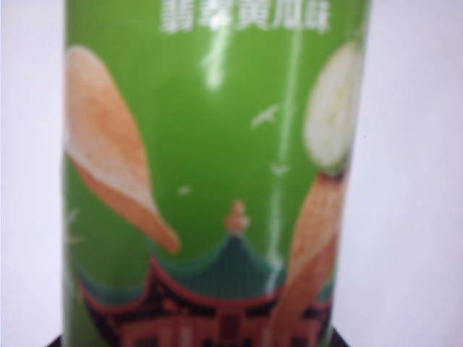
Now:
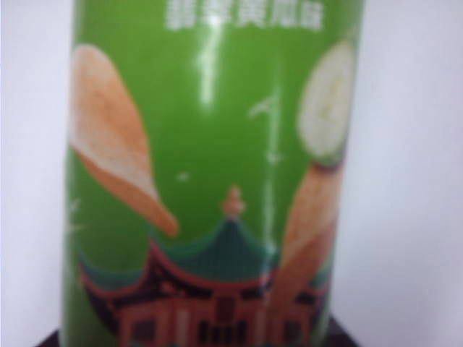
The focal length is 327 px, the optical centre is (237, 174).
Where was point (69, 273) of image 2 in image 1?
moved
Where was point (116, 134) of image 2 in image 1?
moved
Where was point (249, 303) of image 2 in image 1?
moved
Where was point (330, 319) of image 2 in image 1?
on the gripper
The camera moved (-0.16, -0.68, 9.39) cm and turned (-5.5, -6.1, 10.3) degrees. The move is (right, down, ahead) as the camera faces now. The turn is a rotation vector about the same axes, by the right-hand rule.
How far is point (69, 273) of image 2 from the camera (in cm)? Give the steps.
Same point in image 1: it moved, so can't triangulate
Depth: about 6.6 cm
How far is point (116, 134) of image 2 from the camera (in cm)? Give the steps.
Same point in image 1: it moved, so can't triangulate
Depth: about 5.8 cm
